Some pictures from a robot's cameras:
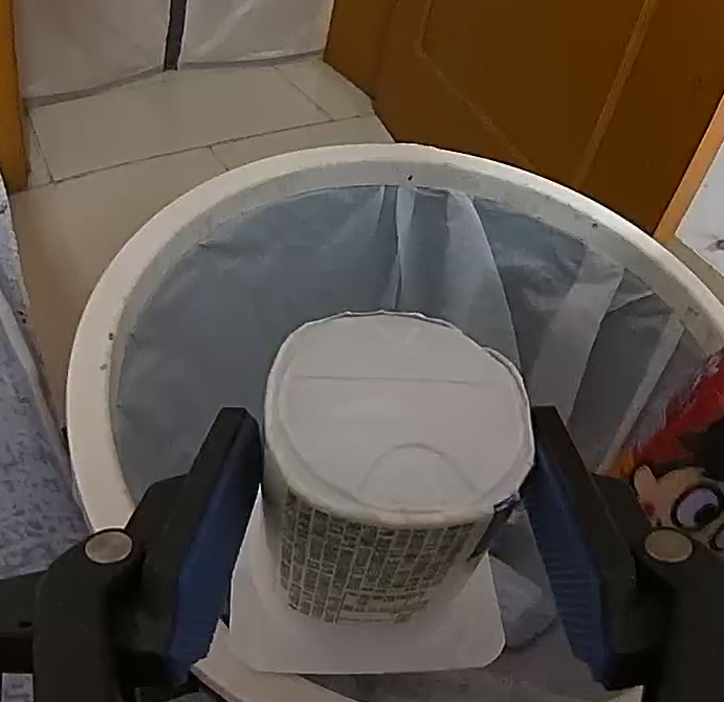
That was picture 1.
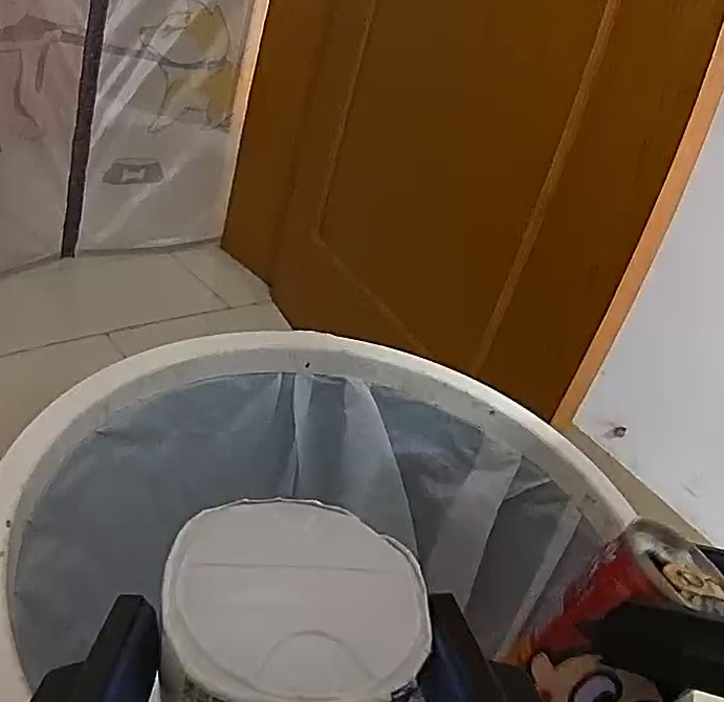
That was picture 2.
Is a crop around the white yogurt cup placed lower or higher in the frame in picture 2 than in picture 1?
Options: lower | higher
lower
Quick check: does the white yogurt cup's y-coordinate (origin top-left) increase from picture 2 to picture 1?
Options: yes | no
no
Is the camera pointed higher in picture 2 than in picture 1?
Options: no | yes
yes
